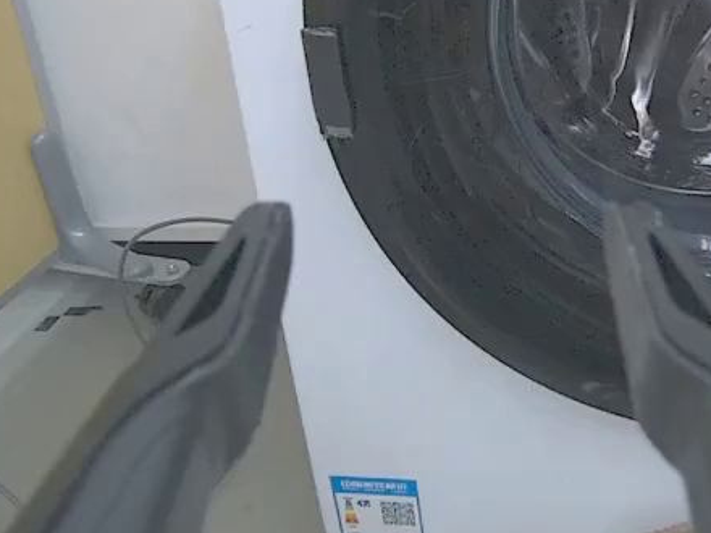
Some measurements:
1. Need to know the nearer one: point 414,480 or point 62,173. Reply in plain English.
Point 414,480 is in front.
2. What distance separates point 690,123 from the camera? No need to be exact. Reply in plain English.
Its depth is about 47 cm.
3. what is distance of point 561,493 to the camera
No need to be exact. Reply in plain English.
It's 59 cm away.
